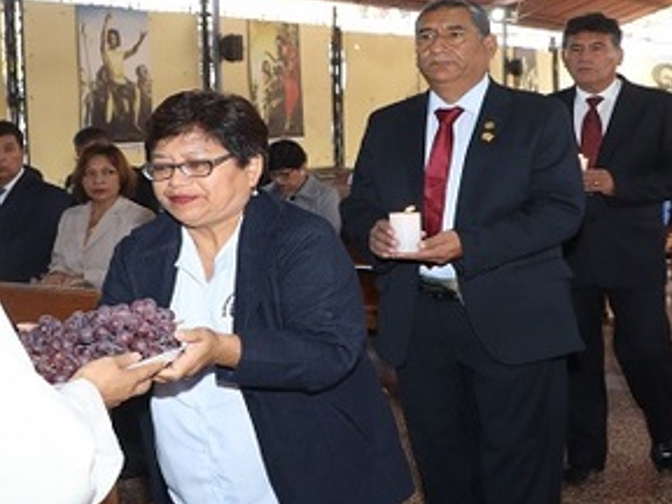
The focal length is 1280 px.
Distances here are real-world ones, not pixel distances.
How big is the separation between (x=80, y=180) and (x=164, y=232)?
3840 millimetres

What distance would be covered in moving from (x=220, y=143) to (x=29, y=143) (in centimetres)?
935

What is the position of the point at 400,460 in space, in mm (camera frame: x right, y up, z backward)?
(133, -431, -2660)

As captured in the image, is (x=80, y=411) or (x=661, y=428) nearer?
(x=80, y=411)

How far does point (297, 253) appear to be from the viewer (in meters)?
2.52

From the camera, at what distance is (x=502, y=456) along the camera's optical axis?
11.8ft

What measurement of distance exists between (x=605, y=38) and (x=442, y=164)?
152cm

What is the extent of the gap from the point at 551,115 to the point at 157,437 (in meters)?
1.57

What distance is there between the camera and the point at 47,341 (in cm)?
219

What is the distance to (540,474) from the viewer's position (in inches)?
143

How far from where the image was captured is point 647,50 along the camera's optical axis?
25.4 m

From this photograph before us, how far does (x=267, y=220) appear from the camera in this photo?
256 centimetres

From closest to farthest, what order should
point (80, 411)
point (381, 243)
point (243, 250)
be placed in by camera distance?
point (80, 411) → point (243, 250) → point (381, 243)

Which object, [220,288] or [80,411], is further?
[220,288]

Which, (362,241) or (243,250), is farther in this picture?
(362,241)

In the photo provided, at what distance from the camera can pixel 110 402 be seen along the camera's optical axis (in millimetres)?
2088

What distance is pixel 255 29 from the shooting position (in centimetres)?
1503

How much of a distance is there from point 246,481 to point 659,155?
296 centimetres

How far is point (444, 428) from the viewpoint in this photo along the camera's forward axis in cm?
373

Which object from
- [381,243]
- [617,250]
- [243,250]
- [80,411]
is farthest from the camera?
[617,250]

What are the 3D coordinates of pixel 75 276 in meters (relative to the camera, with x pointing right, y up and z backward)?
(-1.18, -0.11, -5.83)

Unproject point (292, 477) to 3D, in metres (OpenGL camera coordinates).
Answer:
(-0.08, -0.43, -2.47)

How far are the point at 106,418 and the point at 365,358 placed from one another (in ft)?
2.75
